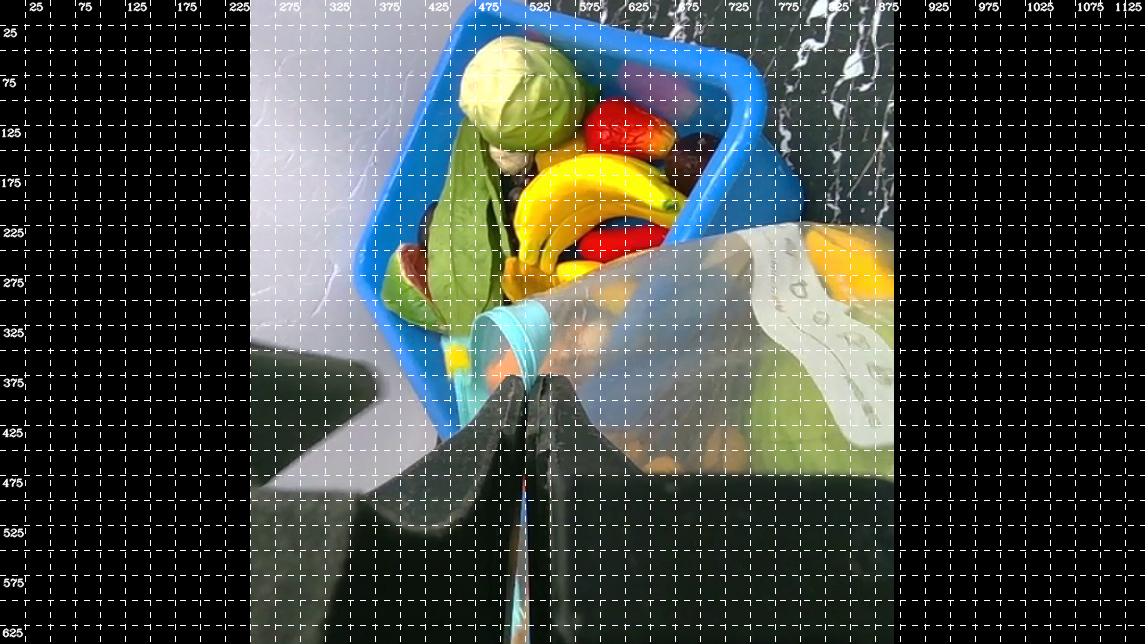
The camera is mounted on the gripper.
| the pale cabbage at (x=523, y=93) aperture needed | 10 cm |
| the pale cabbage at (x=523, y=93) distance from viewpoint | 46 cm |
